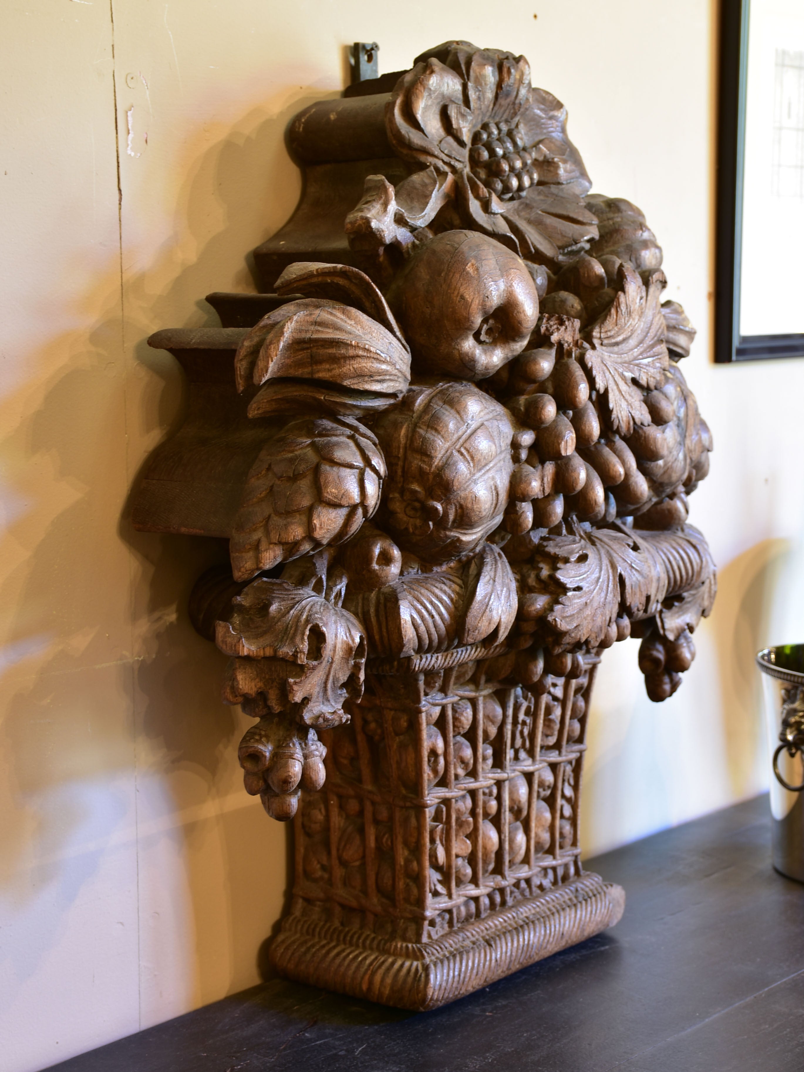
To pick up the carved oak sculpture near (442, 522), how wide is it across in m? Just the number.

0.47

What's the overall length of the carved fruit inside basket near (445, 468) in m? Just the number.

0.14

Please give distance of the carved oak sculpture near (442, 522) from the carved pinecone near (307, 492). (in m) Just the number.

0.13

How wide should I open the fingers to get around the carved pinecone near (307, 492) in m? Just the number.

0.09

